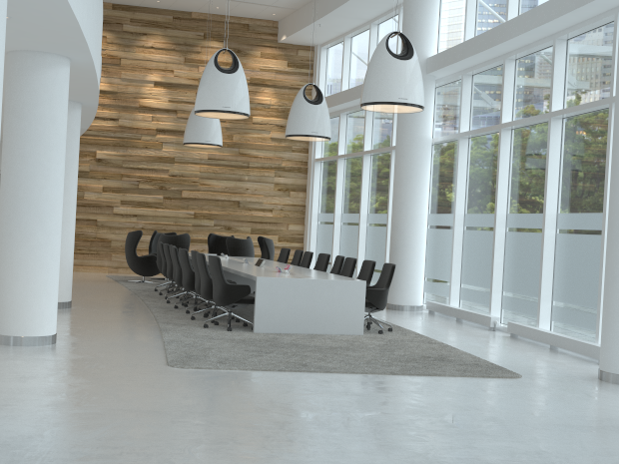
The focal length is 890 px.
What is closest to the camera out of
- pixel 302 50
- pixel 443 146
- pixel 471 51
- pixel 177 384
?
pixel 177 384

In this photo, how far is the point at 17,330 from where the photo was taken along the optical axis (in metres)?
9.23

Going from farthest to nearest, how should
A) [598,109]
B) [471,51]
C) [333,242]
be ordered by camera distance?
[333,242] → [471,51] → [598,109]

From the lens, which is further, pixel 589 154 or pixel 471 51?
pixel 471 51

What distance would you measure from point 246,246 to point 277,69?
249 inches

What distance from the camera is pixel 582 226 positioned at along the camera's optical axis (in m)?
11.7

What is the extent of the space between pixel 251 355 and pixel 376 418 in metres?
2.96

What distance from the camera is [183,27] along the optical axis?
22.3 m

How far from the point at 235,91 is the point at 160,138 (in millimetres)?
9089

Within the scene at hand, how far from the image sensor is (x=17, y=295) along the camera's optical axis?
363 inches

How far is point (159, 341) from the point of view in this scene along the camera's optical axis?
1018cm

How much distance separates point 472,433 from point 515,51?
855cm

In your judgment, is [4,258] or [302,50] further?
[302,50]

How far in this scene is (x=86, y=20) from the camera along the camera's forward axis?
333 inches

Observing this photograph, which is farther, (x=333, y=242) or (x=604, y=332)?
(x=333, y=242)

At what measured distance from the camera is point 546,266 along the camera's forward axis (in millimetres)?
12364

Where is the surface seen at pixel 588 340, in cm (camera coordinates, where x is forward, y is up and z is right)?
(1137, -139, 356)

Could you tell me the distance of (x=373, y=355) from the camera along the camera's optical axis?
9.94 m

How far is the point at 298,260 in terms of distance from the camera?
16.8 meters

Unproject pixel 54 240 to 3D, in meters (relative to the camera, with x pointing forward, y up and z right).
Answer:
(9.43, -0.10, -2.73)

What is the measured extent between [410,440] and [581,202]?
6.64 meters

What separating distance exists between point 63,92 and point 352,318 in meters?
4.78

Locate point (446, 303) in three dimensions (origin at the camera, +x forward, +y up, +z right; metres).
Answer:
(15.98, -1.30, 2.47)
